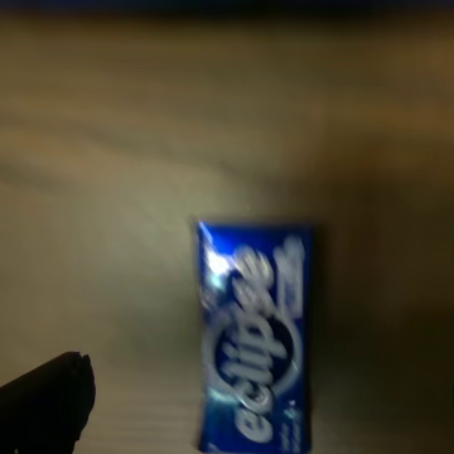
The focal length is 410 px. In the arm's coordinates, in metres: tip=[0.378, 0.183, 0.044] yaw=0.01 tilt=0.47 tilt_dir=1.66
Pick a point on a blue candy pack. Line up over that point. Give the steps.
Blue candy pack: pixel (254, 259)
Where the gripper would land: (284, 326)
Offset right in the image: about -0.010 m
Offset up in the image: about 0.021 m
Image right, in the arm's axes = (cos(yaw), sin(yaw)) = (cos(0.01), sin(0.01)) = (1.000, 0.010)
Image up, in the arm's axes = (-sin(yaw), cos(yaw)) = (-0.010, 1.000)
Move = offset right * image right + offset up * image up = -0.010 * (1.000, 0.010) + 0.021 * (-0.010, 1.000) = (-0.010, 0.021) m
Goal = tip + move = (0.378, 0.183) + (-0.010, 0.021) = (0.368, 0.204) m
Distance to move = sqrt((-0.010)^2 + 0.021^2) = 0.023 m
Lined up already (within 0.02 m)? 0.023 >= 0.02, so no
